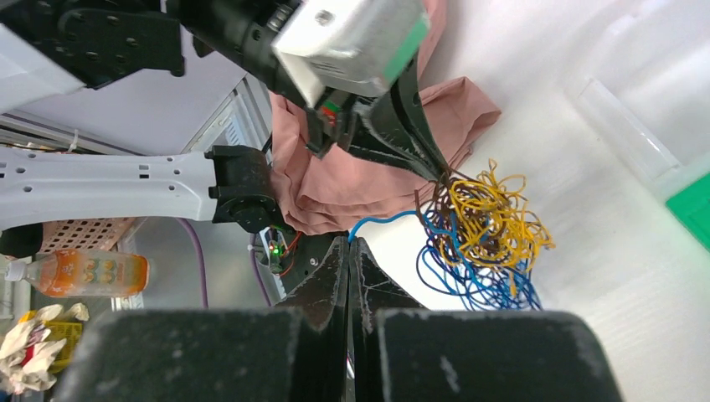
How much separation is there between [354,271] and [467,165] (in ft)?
1.038

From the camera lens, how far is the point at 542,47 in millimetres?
367

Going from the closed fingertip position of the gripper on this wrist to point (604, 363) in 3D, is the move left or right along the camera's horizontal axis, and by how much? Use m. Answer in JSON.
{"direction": "right", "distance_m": 0.024}

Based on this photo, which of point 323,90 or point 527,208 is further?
point 527,208

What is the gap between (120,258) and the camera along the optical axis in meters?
0.669

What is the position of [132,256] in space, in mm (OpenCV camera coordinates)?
(-426, 105, 694)

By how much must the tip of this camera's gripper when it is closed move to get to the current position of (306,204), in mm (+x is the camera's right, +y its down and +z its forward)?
(-60, -13, 326)

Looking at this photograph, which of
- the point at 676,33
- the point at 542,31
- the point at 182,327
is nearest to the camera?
the point at 182,327

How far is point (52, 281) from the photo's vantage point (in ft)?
1.935

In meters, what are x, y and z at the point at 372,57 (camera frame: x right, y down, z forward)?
(0.007, -0.053, 0.133)

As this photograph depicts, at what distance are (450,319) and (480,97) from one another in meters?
0.382

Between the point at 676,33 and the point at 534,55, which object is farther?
the point at 534,55

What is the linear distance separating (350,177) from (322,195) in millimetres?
42

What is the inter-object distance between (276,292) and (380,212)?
0.201 meters

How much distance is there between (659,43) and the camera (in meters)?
0.291

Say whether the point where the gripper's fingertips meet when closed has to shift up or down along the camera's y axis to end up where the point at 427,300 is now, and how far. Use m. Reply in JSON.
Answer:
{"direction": "down", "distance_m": 0.087}

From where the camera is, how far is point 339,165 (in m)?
0.464

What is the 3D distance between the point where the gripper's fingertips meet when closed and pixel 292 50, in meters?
0.082

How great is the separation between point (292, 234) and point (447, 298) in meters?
0.226

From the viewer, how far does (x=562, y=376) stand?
30 millimetres

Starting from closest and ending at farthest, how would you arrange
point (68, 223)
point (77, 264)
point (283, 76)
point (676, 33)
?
1. point (283, 76)
2. point (676, 33)
3. point (77, 264)
4. point (68, 223)

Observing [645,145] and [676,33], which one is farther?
[676,33]

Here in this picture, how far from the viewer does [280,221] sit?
0.449 m

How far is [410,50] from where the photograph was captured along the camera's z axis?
0.479ft

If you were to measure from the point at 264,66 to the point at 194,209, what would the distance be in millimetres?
218

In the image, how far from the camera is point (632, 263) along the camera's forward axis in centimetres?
29.0

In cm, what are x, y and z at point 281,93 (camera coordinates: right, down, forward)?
(-4.4, -6.7, 22.3)
